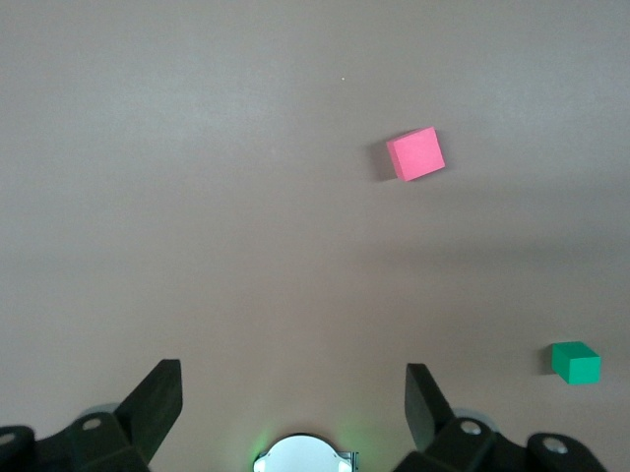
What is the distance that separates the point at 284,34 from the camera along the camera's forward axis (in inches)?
21.76

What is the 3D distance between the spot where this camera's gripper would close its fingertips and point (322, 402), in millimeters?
593

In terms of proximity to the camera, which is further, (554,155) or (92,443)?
(554,155)

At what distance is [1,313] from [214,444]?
1.490 feet

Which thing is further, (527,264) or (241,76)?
(527,264)

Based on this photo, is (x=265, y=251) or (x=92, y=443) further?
(x=265, y=251)

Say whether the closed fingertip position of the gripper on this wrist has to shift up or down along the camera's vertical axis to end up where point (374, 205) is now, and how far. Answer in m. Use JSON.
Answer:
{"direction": "up", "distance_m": 0.119}

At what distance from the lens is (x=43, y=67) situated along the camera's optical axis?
1.870 ft

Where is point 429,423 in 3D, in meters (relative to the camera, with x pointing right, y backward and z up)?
(0.034, -0.117, -0.057)

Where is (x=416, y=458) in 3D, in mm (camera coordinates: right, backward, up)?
(22, -85, -49)

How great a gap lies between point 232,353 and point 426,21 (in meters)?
0.621

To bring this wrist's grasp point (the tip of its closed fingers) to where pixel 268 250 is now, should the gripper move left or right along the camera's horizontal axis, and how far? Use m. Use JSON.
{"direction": "left", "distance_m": 0.072}

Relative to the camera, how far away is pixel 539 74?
559 millimetres

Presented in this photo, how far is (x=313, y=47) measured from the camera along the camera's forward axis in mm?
556

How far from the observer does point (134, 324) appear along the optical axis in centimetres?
67.4

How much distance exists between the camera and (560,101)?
0.568 m

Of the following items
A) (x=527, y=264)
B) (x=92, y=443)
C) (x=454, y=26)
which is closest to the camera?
(x=92, y=443)

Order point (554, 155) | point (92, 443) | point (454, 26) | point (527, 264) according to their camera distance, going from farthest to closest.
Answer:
point (527, 264) > point (554, 155) > point (454, 26) > point (92, 443)

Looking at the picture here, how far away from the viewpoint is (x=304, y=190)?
0.609 metres

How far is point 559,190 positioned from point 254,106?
19.53 inches

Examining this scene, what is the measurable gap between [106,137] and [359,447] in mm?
710

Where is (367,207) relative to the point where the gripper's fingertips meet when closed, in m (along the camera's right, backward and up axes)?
(0.090, -0.450, 0.114)

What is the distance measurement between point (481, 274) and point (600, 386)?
32.1 centimetres

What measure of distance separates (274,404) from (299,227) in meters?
0.342

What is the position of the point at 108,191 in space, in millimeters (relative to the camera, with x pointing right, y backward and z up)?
(-340, -615, 80)

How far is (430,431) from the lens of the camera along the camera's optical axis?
11.7 centimetres

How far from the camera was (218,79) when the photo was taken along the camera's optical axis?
1.869ft
